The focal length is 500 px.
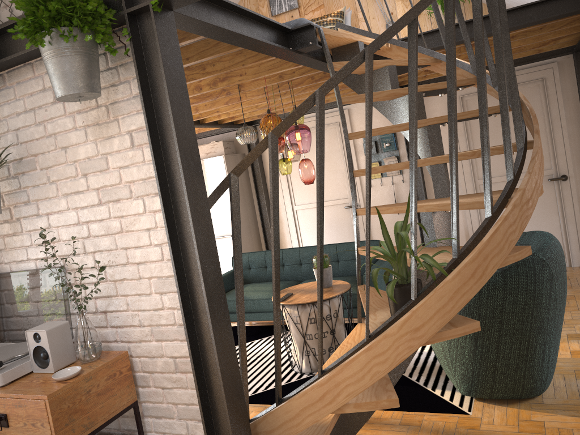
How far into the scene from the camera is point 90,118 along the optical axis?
2.23 meters

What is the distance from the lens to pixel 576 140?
18.3 feet

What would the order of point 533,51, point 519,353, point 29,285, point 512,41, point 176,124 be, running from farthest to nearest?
point 533,51, point 512,41, point 519,353, point 29,285, point 176,124

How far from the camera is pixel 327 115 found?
6716 millimetres

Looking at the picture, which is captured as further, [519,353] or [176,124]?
[519,353]

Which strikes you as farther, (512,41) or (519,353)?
(512,41)

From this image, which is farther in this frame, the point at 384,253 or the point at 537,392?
the point at 537,392

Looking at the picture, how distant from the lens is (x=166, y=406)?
2247 millimetres

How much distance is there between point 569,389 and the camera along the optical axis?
10.2ft

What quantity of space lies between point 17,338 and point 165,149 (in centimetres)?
139

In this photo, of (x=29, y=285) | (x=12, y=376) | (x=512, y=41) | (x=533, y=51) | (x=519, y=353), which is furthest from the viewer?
(x=533, y=51)

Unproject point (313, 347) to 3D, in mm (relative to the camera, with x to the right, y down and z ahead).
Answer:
(185, 1192, 3953)

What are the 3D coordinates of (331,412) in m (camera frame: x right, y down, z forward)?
(0.17, 0.88, 2.04)

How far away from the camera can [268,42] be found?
110 inches

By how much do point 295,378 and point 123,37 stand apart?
2937 millimetres

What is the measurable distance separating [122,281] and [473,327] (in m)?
1.53

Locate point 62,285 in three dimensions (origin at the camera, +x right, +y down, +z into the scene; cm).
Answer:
(-102, 40, 225)

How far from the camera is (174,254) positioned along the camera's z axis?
2.02 metres

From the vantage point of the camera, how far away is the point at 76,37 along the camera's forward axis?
189cm

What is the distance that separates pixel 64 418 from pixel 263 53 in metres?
2.13

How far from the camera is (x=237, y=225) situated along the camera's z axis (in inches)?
86.3

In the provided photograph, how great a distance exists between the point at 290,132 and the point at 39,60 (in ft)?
7.16

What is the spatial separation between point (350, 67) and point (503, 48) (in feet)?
3.33
